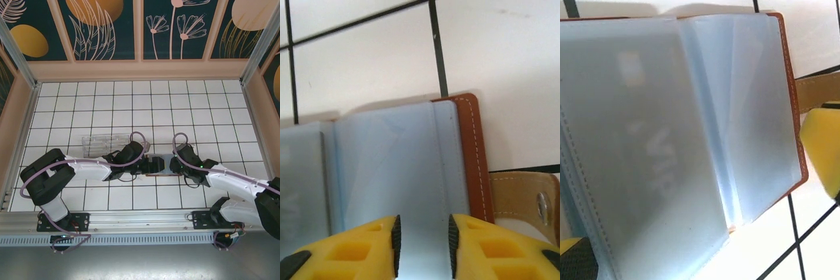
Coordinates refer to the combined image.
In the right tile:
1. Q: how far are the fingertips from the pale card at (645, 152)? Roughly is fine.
2 in
